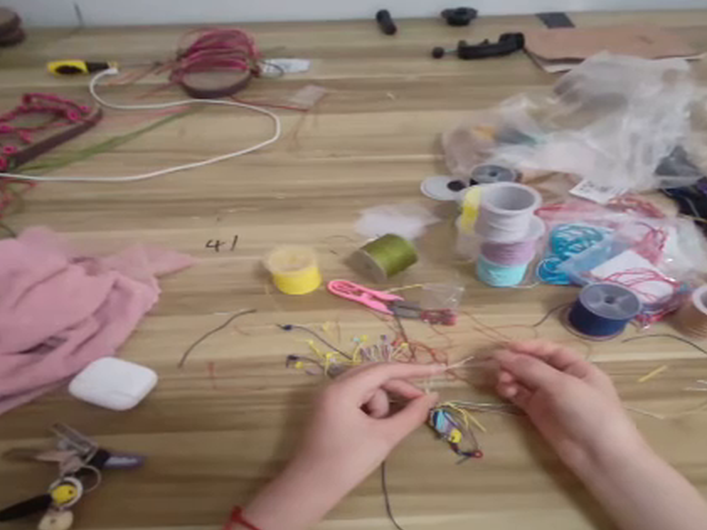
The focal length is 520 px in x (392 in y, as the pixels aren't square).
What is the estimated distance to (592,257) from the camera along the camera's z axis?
0.482 meters

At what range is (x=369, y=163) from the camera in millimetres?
651

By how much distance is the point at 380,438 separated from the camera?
0.329m

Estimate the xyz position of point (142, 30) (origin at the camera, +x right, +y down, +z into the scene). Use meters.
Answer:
(-0.372, -0.547, 1.008)

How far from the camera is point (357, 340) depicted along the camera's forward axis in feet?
1.443

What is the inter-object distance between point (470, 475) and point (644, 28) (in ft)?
3.368

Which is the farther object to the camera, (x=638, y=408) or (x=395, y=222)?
(x=395, y=222)

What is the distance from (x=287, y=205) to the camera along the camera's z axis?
59.5 cm

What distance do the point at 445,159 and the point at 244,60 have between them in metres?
0.409

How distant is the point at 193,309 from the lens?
483mm

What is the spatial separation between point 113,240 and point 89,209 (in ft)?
0.280

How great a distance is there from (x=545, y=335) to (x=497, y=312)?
0.048 meters

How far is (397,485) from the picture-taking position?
34.0 centimetres

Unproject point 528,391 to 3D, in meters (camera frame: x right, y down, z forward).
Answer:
(0.130, 0.125, 0.372)

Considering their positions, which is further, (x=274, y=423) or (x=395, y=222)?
(x=395, y=222)

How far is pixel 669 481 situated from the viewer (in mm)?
277

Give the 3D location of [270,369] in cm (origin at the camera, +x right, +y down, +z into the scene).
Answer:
(-6.7, 11.6, 42.7)

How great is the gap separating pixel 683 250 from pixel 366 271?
306 millimetres

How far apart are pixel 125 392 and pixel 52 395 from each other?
0.242ft

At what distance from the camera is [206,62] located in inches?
32.41
